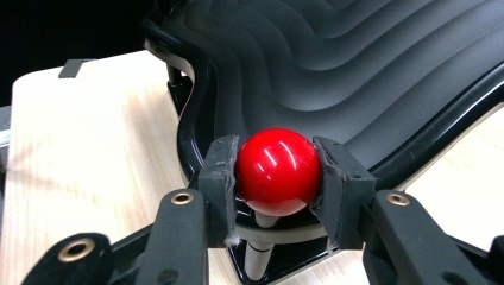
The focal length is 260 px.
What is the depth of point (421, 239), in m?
0.053
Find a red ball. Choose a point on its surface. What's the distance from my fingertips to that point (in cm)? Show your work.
Where the fingertips would meet: pixel (272, 157), depth ≈ 11.2 cm
Red ball: pixel (278, 168), depth ≈ 8.1 cm
Forward = object depth - fingertip depth = 8.1 - 11.2 = -3.1 cm
Right of the fingertips ≈ 0.0 cm
Down from the fingertips ≈ 0.2 cm
Total distance = sqrt(forward^2 + right^2 + down^2) = sqrt((-3.1)^2 + 0.0^2 + 0.2^2) = 3.1 cm
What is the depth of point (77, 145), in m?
0.269
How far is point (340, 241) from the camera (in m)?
0.074
